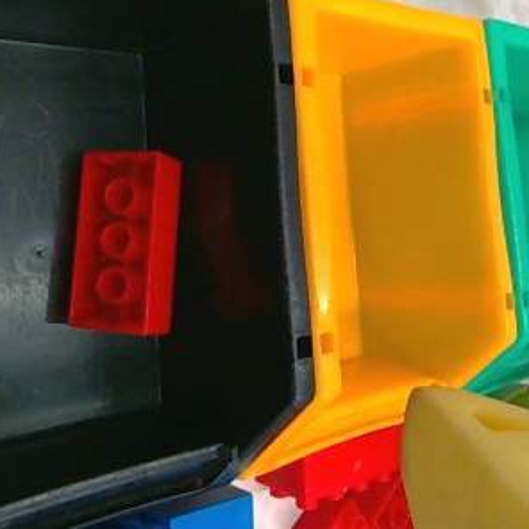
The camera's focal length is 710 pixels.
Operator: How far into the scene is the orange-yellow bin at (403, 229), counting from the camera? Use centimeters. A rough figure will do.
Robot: 33 cm
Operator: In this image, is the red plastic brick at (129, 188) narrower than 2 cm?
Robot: Nope
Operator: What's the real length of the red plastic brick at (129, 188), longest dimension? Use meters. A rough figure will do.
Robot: 0.06 m
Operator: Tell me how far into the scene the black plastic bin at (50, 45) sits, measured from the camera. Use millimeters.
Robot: 269 mm
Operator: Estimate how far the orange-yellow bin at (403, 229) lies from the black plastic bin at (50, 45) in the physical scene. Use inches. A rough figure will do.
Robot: 7 in
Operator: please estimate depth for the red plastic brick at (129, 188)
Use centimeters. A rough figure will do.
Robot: 25 cm
